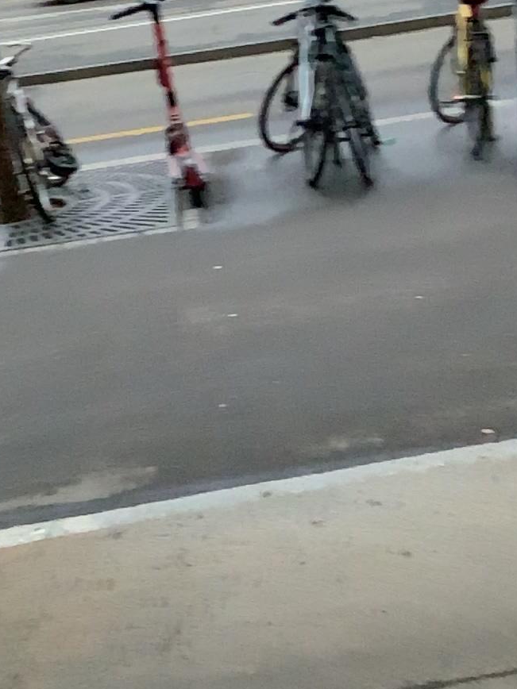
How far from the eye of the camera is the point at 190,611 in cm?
269

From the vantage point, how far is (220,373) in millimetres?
4553

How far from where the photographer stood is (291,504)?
3.07 meters

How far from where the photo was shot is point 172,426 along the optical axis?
4.15 metres

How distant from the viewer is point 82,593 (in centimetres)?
283

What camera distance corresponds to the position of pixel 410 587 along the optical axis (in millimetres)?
2629

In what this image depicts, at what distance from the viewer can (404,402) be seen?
408 centimetres

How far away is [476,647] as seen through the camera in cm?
239
